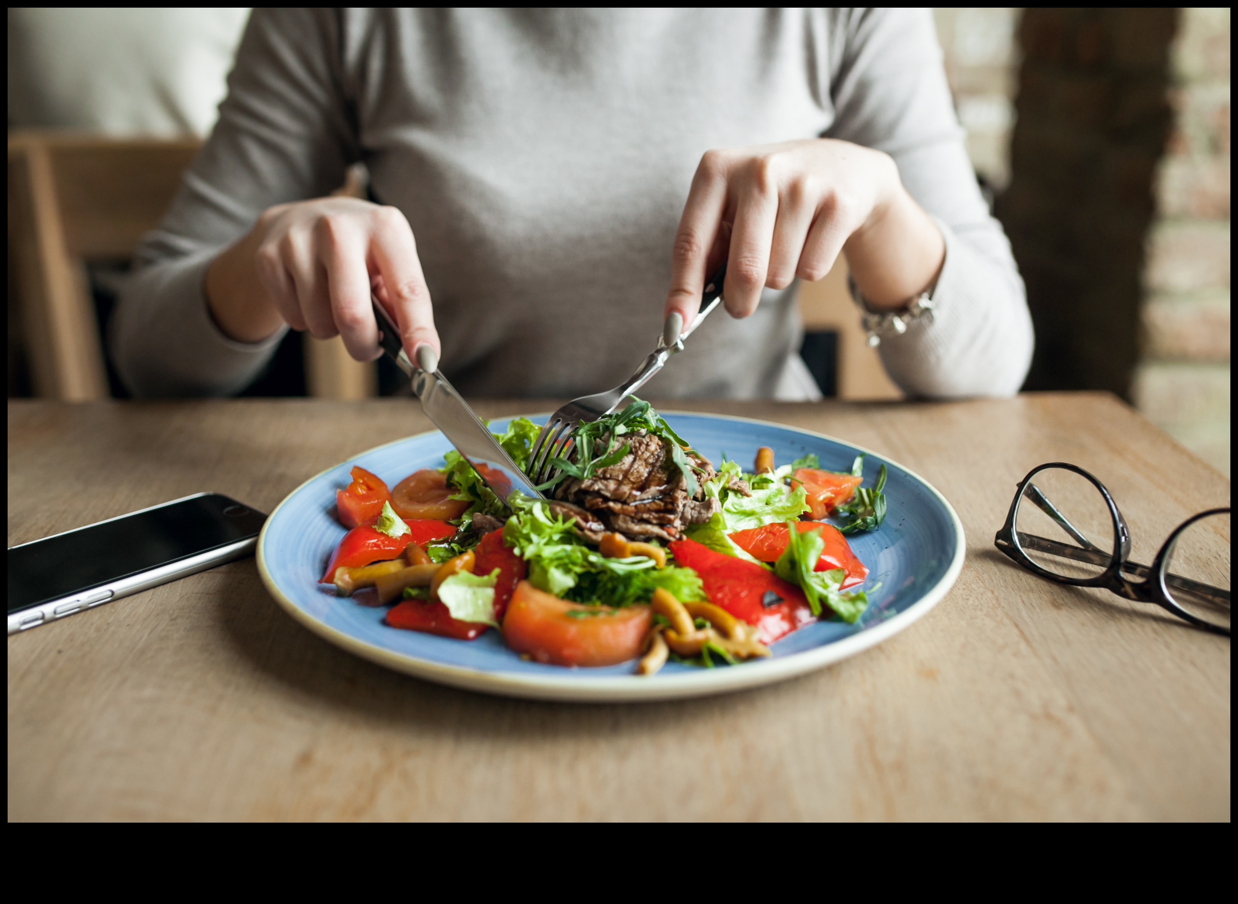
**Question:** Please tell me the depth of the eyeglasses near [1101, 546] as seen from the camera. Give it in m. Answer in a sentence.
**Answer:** The z-distance from the camera to the eyeglasses near [1101, 546] is 0.461 m.

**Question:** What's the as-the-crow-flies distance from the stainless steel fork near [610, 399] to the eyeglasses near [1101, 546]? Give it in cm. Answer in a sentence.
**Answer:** Taking depth into account, the stainless steel fork near [610, 399] and the eyeglasses near [1101, 546] are 20.9 cm apart.

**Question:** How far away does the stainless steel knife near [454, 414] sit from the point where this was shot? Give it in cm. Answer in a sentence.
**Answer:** The stainless steel knife near [454, 414] has a depth from the camera of 45.0 cm.

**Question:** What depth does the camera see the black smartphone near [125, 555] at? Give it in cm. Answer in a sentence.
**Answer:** The black smartphone near [125, 555] has a depth from the camera of 43.5 cm.

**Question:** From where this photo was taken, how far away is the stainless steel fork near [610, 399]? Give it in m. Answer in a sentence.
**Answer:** From where the picture was taken, the stainless steel fork near [610, 399] is about 0.480 m away.

